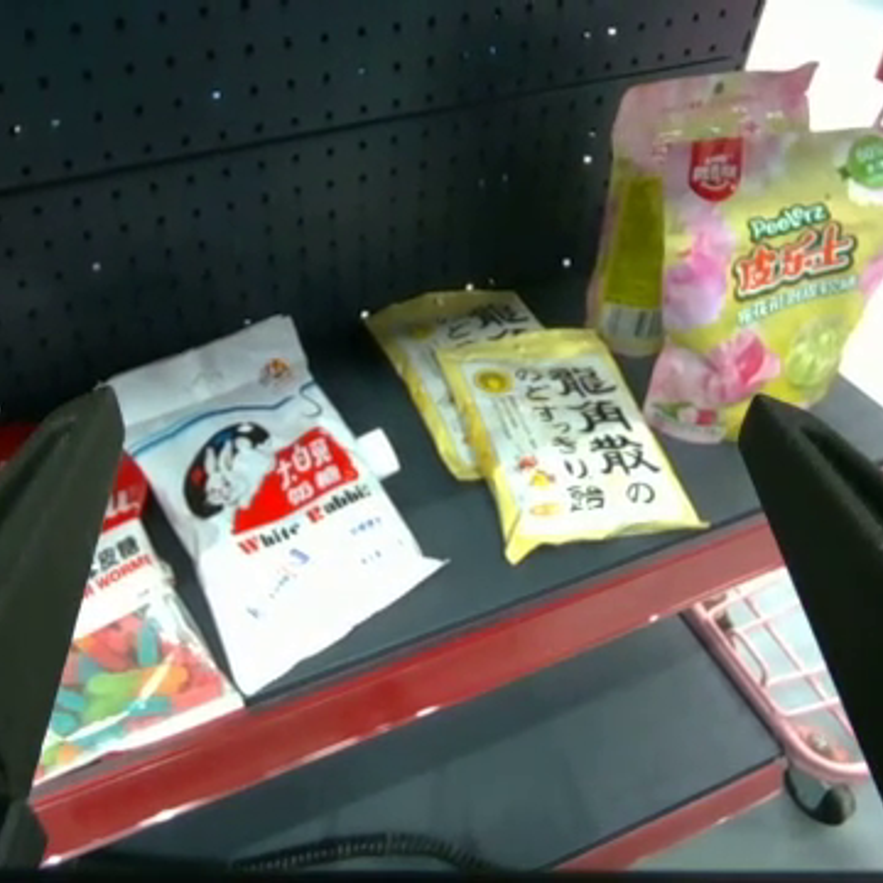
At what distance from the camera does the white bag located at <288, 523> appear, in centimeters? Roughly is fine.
48 cm

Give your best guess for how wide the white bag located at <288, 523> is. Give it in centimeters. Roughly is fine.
12 cm

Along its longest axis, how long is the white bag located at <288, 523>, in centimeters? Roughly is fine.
21 cm

